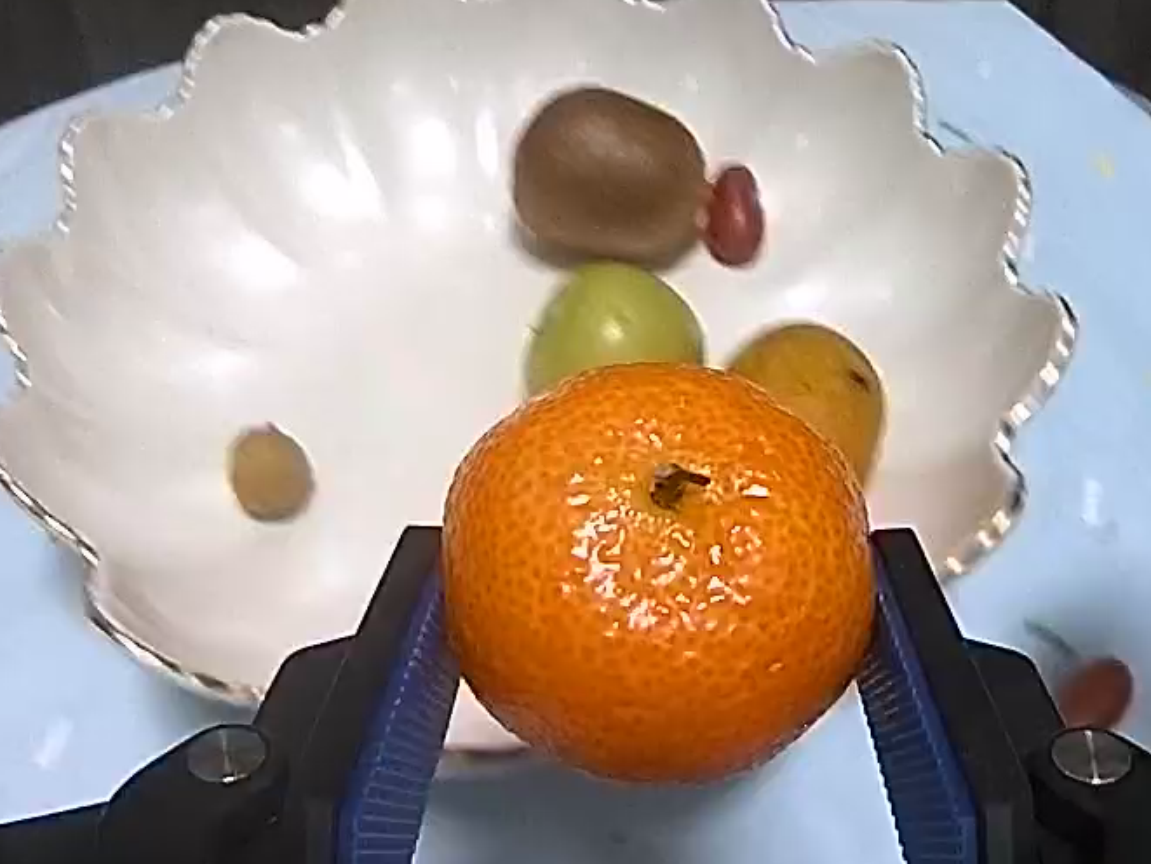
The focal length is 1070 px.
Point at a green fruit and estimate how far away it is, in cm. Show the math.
Pixel: (615, 312)
Edge pixels: (532, 334), (687, 305)
Span in pixels = √((687 - 532)² + (334 - 305)²) = 158 px
Actual span ≈ 4.1 cm
Distance from the camera = focal length × actual span / span in pixels = 1070 × 4.1 / 158 = 27.8 cm
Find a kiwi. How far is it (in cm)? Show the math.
Pixel: (605, 171)
Edge pixels: (515, 163), (703, 187)
Span in pixels = √((703 - 515)² + (187 - 163)²) = 190 px
Actual span ≈ 5.8 cm
Distance from the camera = focal length × actual span / span in pixels = 1070 × 5.8 / 190 = 32.7 cm
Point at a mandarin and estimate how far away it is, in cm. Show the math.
Pixel: (653, 540)
Edge pixels: (443, 572), (871, 572)
Span in pixels = 871 - 443 = 428 px
Actual span ≈ 4.2 cm
Distance from the camera = focal length × actual span / span in pixels = 1070 × 4.2 / 428 = 10.5 cm
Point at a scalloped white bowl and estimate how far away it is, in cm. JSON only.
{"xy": [296, 249], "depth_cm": 33.5}
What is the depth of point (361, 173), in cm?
35.3
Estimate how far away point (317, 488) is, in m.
0.277
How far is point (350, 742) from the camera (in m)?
0.077
